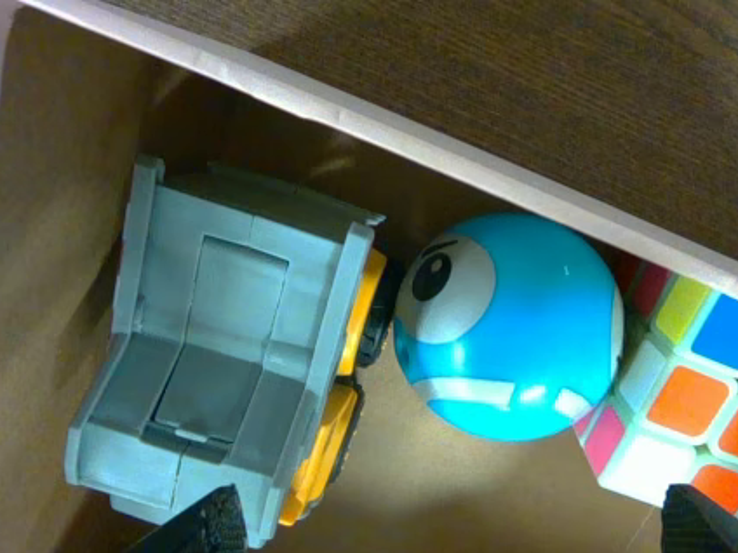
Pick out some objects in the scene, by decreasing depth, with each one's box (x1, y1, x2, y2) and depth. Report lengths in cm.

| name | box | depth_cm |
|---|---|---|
| blue ball | [395, 214, 623, 442] | 12.7 |
| toy dump truck | [64, 157, 400, 548] | 12.1 |

